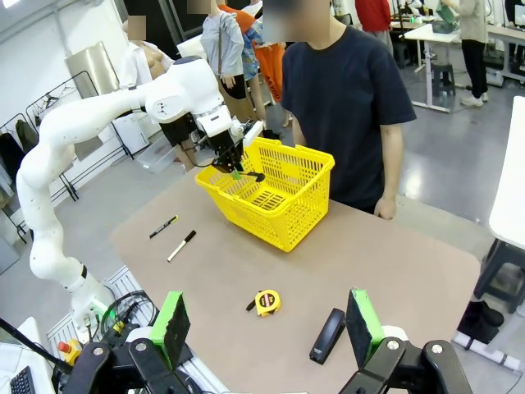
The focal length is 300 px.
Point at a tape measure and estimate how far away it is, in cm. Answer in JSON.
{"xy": [267, 301], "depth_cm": 68.5}
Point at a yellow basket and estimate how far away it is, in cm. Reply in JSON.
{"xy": [280, 209], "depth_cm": 66.6}
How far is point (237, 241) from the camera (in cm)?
89.6
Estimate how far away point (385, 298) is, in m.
0.620
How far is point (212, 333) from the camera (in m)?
0.673
